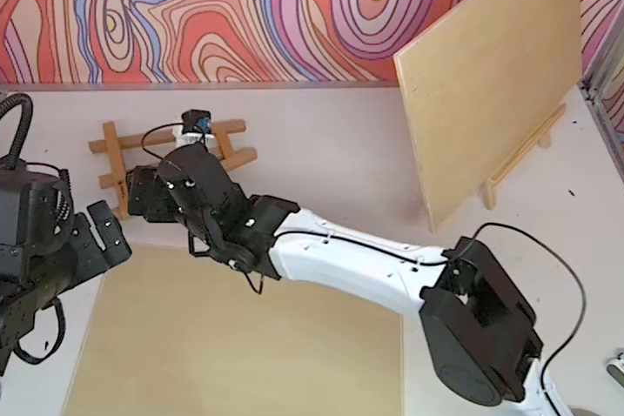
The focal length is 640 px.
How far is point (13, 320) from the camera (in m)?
0.476
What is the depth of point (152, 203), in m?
0.791
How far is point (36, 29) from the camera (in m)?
1.160
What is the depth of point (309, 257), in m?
0.628
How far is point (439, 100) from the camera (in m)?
0.848
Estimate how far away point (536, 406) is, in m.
0.584
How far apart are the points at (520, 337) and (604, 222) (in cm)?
55.5
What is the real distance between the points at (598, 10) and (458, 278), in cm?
78.8
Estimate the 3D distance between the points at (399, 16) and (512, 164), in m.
0.335
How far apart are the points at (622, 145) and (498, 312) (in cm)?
78.2
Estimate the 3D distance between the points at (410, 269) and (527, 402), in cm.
16.1
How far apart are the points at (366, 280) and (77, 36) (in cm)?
80.3
